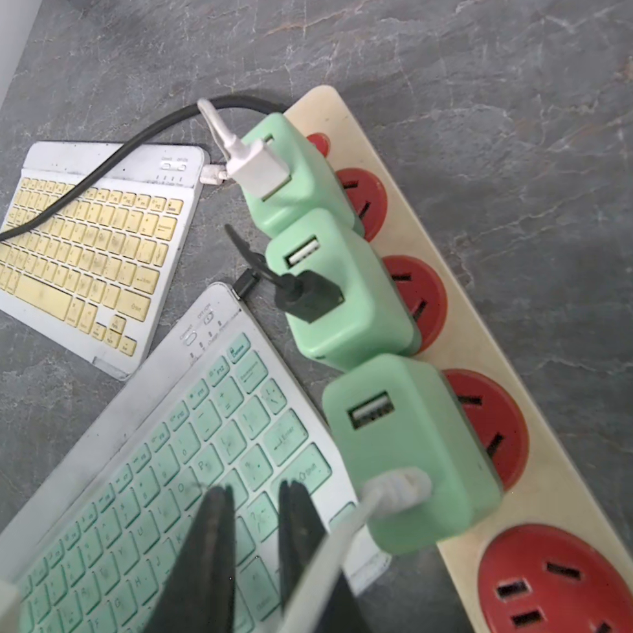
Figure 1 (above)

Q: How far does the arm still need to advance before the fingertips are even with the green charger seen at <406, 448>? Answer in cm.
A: 1.0 centimetres
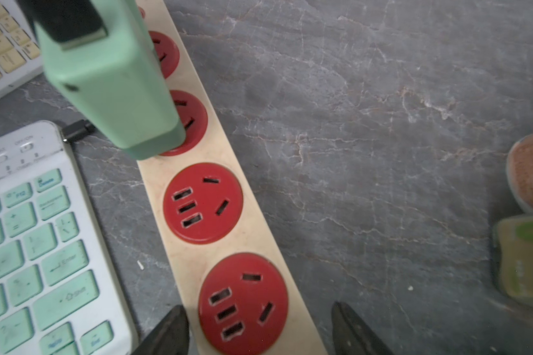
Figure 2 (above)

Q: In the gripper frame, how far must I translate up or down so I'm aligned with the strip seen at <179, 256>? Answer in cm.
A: 2.4 centimetres up
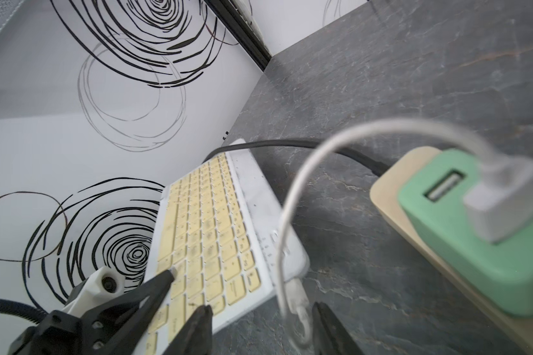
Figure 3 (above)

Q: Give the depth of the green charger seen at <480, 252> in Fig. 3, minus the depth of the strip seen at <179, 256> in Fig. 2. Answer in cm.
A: -3.5 centimetres
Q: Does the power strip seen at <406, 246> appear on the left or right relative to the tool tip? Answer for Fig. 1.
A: right
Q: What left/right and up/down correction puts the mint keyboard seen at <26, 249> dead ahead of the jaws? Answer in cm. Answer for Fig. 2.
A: 12.8 centimetres to the left and 1.0 centimetres up
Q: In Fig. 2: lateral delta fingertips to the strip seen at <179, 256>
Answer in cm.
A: 3.5 centimetres to the left
